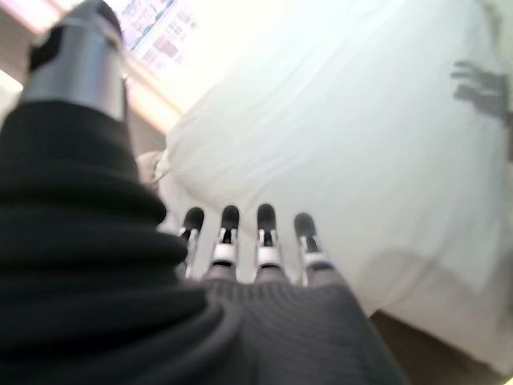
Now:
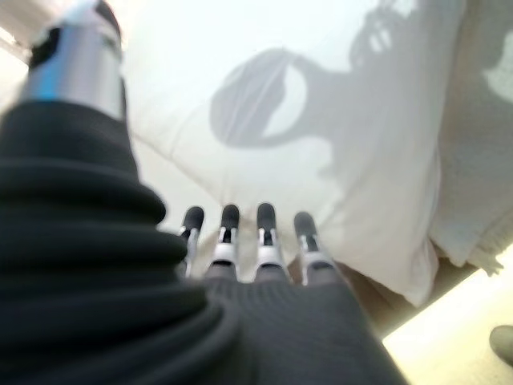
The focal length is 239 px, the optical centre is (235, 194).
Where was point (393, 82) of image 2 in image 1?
[458, 205]
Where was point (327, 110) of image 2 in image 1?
[400, 226]
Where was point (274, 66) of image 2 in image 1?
[343, 183]
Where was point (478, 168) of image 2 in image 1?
out of view
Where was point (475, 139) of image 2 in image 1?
out of view
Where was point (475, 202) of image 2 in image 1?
out of view
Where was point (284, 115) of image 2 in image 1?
[358, 226]
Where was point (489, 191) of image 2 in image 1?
out of view
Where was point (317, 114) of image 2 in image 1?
[391, 228]
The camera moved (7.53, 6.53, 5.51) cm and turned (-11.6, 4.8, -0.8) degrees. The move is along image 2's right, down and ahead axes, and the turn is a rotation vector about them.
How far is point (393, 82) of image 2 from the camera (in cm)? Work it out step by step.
Same point in image 1: (458, 205)
Lens distortion: small
Without the rotation = (458, 205) rotated by (11.6, -4.8, 0.8) degrees = (425, 160)
Disparity in y = 160 - 82 = 78 px
Pixels from centre = 160 - 194 = -34 px
Depth = (focal length * move down - pixels from centre * move ahead) / disparity = (239 * 6.53 - (-34) * 5.51) / 78 = (1560.67 - (-187.34)) / 78 = 1748.01 / 78 = 22.4 cm
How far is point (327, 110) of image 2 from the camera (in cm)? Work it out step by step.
Same point in image 1: (400, 226)
Lens distortion: small
Without the rotation = (400, 226) rotated by (11.6, -4.8, 0.8) degrees = (371, 179)
Disparity in y = 179 - 110 = 69 px
Pixels from centre = 179 - 194 = -15 px
Depth = (focal length * move down - pixels from centre * move ahead) / disparity = (239 * 6.53 - (-15) * 5.51) / 69 = (1560.67 - (-82.65)) / 69 = 1643.32 / 69 = 23.8 cm
